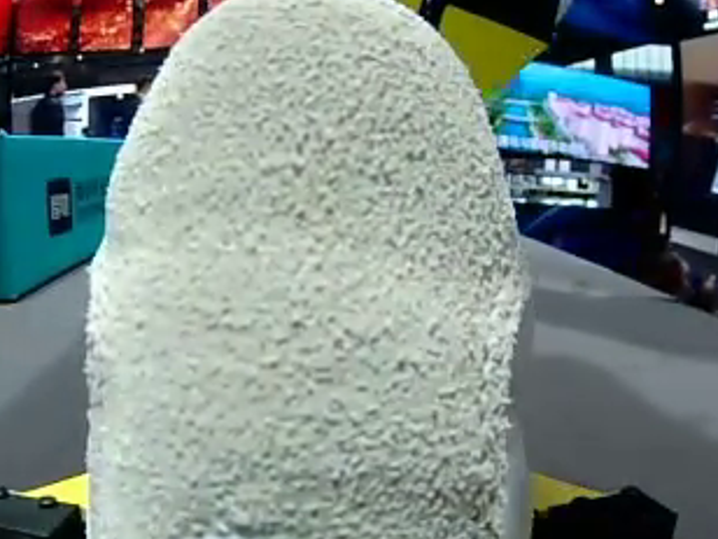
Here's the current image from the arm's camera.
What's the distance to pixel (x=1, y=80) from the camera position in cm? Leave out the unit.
396

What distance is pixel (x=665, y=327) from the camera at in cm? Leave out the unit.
34

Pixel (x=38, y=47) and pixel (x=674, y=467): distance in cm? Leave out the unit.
576

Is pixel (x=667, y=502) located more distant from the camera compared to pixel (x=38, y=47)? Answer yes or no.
no

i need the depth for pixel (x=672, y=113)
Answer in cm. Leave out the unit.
319

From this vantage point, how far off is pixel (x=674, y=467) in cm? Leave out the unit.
16

